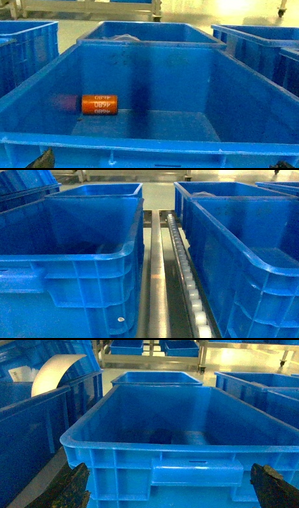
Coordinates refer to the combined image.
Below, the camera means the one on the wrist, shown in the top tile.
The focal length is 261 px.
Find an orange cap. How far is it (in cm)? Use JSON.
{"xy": [98, 104], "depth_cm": 58.4}
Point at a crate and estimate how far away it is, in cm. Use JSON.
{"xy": [144, 147], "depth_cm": 18.4}
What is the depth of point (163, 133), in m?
0.54
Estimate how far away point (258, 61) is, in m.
0.66
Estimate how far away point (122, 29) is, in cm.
101.4
